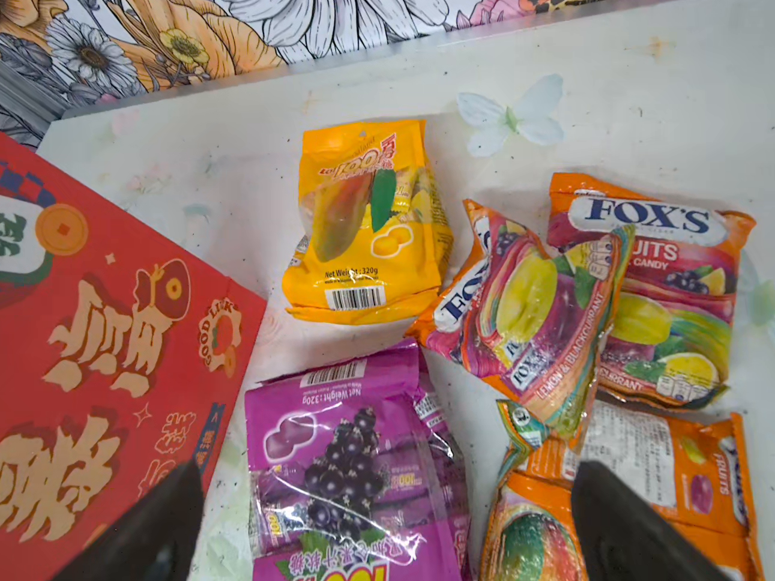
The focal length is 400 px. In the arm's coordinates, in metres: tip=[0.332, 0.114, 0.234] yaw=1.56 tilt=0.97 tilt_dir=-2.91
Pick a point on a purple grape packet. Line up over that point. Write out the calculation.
Purple grape packet: pixel (353, 466)
Going straight down, the gripper lands at: (487, 473)
Error right in the image ~ -0.077 m
Error up in the image ~ 0.005 m
Image right, in the arm's axes = (cos(yaw), sin(yaw)) = (cos(1.56), sin(1.56)) = (0.011, 1.000)
Image up, in the arm's axes = (-sin(yaw), cos(yaw)) = (-1.000, 0.011)
Move = error right * image right + error up * image up = -0.077 * (0.011, 1.000) + 0.005 * (-1.000, 0.011) = (-0.006, -0.077) m
Goal = tip + move = (0.332, 0.114) + (-0.006, -0.077) = (0.326, 0.037) m
Length of the move = sqrt((-0.006)**2 + (-0.077)**2) = 0.077 m
Already lined up (within 0.02 m)? 0.077 >= 0.02, so no
